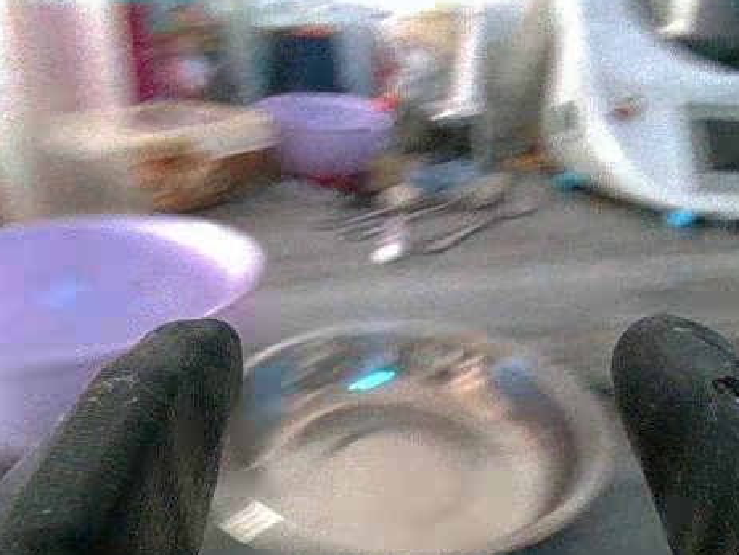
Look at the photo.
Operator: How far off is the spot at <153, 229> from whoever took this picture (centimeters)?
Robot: 32 centimeters.
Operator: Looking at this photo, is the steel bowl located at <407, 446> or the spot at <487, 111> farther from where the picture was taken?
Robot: The spot at <487, 111>.
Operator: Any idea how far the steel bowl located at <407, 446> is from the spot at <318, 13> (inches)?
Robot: 23 inches.
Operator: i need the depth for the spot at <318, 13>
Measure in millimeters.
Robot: 722 millimeters.
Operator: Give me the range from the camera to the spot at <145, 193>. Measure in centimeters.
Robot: 51 centimeters.
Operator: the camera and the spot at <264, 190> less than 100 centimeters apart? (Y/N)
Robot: Y.
